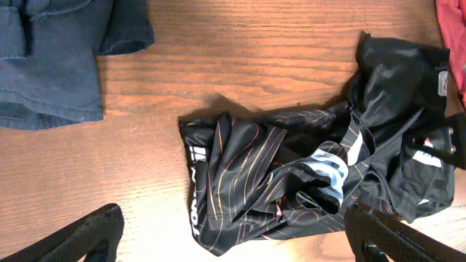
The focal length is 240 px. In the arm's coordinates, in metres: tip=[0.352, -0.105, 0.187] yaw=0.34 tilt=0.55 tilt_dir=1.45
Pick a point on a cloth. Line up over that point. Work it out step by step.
Cloth: pixel (57, 32)
Spot straight below the gripper: (191, 165)
Error right in the picture ≈ -0.128 m
Error up in the picture ≈ 0.128 m
Picture right, in the arm's axes = (cos(yaw), sin(yaw)) = (cos(0.34), sin(0.34)) = (0.943, 0.333)
Picture up, in the arm's axes = (-sin(yaw), cos(yaw)) = (-0.333, 0.943)
Move = error right × picture right + error up × picture up = -0.128 × (0.943, 0.333) + 0.128 × (-0.333, 0.943) = (-0.163, 0.078) m
Goal = tip + move = (0.352, -0.105) + (-0.163, 0.078) = (0.189, -0.027) m
Distance to move = √((-0.163)² + 0.078²) = 0.181 m
Lined up already (within 0.02 m)? 0.181 ≥ 0.02, so no
